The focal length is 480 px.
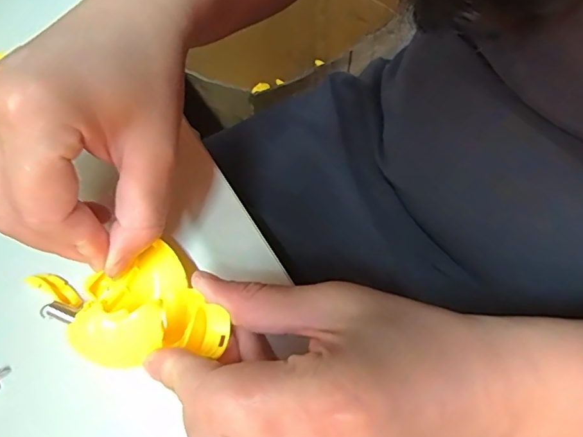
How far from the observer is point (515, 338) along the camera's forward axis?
0.183 metres

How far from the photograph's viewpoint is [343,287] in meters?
0.189

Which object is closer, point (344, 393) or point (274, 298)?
point (344, 393)

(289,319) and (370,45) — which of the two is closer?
(289,319)

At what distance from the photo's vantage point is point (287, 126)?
38.1 centimetres

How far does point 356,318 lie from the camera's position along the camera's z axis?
16.7 centimetres

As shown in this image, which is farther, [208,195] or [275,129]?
[275,129]

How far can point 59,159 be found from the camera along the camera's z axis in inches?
6.64

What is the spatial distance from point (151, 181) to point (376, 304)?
103 mm

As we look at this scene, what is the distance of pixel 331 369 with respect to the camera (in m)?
0.142

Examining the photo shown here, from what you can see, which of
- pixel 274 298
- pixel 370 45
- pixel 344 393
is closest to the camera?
pixel 344 393

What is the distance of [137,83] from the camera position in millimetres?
188

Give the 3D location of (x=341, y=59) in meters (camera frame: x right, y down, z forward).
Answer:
(0.075, -0.238, 0.719)

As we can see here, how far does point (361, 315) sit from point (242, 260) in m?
0.086

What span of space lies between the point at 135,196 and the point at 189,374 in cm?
7.8

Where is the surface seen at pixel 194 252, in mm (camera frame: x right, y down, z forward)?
(-48, 17, 239)

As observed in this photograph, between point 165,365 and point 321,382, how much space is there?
60mm

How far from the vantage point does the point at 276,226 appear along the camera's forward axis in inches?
12.51

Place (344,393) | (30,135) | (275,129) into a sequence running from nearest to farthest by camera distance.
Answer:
(344,393) → (30,135) → (275,129)

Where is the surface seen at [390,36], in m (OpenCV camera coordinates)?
(0.152, -0.282, 0.745)

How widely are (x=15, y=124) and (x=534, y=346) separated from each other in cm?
20.0

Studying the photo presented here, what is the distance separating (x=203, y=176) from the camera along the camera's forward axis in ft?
0.845

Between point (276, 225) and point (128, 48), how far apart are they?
15.8 cm
